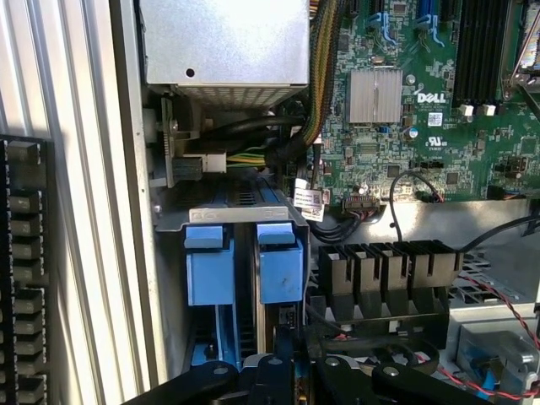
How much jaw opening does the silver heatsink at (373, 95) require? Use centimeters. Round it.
Probably around 5 cm.
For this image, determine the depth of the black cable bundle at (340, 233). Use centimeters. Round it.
Maybe 29 cm.
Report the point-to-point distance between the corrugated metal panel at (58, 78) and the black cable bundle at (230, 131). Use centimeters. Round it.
I get 18 cm.
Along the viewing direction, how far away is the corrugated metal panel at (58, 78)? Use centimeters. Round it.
The depth is 27 cm.
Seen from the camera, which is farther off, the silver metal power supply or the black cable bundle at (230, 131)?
It's the black cable bundle.
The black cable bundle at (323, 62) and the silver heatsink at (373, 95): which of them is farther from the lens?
The silver heatsink is deeper.
